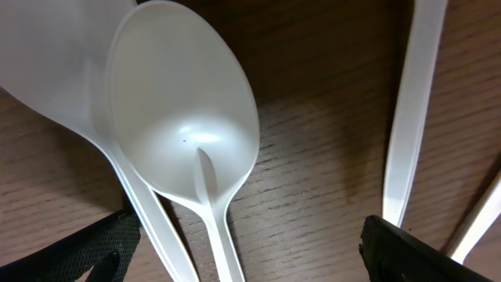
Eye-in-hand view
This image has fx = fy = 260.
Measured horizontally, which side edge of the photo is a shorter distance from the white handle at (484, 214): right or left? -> right
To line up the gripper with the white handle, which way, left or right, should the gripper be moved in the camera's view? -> right
